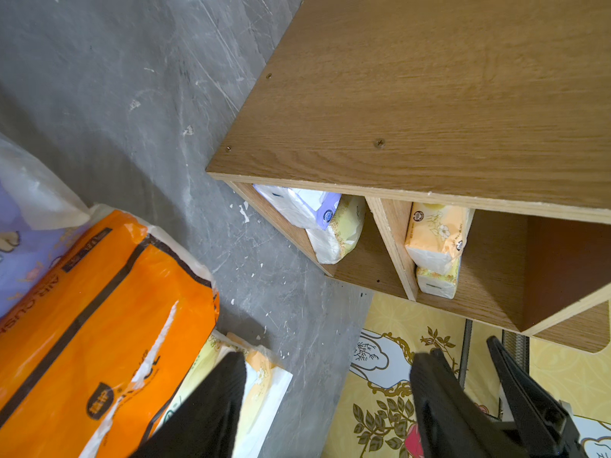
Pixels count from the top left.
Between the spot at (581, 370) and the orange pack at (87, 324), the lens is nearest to the orange pack at (87, 324).
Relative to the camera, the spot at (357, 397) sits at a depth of 73.3 cm.
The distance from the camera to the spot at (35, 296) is 13.2 cm.
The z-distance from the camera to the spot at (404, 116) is 17.8 cm.
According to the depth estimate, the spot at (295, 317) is 43.7 cm from the camera.
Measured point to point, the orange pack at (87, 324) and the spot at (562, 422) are 33.5 cm apart.
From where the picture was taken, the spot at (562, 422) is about 19.5 cm away.
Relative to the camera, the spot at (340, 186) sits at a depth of 17.9 cm.
